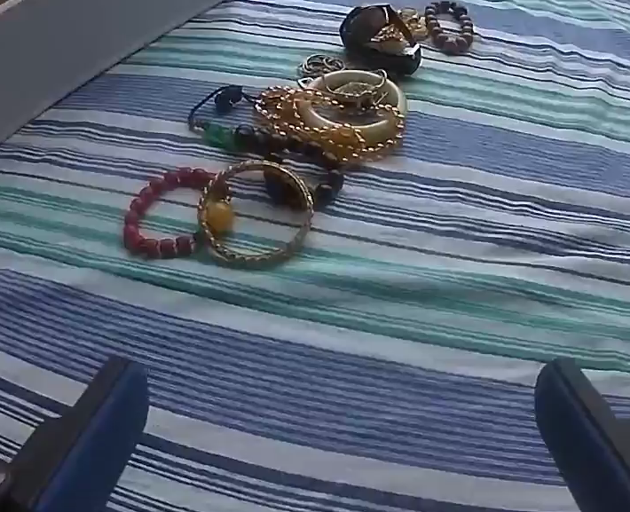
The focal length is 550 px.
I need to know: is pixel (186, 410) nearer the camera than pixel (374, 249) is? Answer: Yes.
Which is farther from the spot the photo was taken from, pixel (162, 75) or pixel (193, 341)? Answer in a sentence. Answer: Looking at pixel (162, 75) and pixel (193, 341), the one further back is pixel (162, 75).
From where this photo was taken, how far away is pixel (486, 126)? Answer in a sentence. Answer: The estimated depth of pixel (486, 126) from the camera is 380 millimeters.
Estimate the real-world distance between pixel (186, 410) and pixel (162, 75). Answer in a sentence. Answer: Pixel (186, 410) and pixel (162, 75) are 283 millimeters apart.
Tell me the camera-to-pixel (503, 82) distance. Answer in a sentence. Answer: Pixel (503, 82) has a depth from the camera of 415 millimeters.
